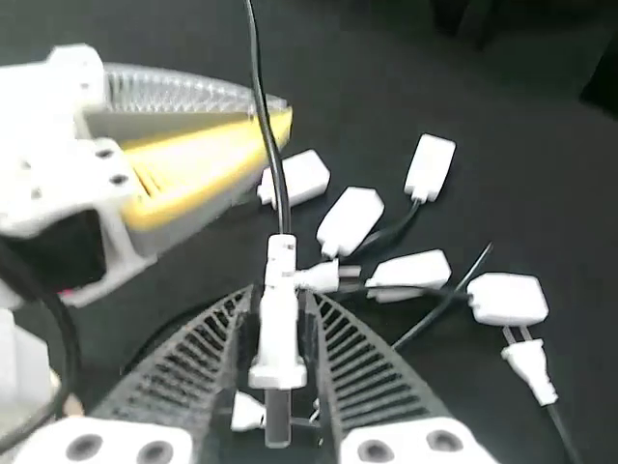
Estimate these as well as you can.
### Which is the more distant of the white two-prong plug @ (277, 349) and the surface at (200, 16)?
The surface at (200, 16).

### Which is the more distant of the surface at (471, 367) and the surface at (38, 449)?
The surface at (471, 367).

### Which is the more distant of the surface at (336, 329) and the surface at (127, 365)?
The surface at (127, 365).

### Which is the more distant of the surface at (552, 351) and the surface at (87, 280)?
The surface at (552, 351).

